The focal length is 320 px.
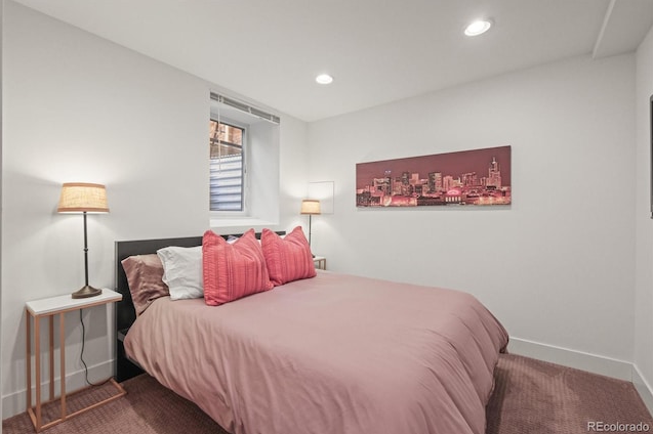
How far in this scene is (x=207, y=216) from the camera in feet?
10.1

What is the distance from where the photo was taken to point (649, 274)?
2115mm

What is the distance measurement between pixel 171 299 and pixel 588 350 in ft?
10.5

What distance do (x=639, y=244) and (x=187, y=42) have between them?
3.65 metres

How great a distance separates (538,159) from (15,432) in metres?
4.09

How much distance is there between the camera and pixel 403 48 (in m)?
2.44

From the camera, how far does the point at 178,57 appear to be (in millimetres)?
2609

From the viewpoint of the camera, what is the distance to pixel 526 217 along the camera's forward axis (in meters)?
2.75

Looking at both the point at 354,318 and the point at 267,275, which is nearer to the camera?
the point at 354,318

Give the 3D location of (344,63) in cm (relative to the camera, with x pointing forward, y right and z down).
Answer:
(269, 16, -130)

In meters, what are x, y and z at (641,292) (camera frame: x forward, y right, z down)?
(2.25, 2.24, 0.54)

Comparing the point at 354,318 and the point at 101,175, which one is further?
the point at 101,175

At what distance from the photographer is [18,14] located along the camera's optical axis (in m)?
1.98

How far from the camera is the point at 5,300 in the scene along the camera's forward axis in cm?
194

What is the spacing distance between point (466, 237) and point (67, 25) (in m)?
3.60

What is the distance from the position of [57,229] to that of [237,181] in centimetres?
202

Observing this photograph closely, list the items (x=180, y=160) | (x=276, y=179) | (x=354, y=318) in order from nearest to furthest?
(x=354, y=318) < (x=180, y=160) < (x=276, y=179)

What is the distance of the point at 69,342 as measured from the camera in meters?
2.18

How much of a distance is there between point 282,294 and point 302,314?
47 cm

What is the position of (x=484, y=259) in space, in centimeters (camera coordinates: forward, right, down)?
(297, 148, 40)

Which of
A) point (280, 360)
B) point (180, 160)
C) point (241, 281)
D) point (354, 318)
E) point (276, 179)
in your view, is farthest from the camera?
point (276, 179)

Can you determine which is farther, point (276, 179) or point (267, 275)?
point (276, 179)

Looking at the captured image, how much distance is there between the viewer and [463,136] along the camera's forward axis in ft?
10.1
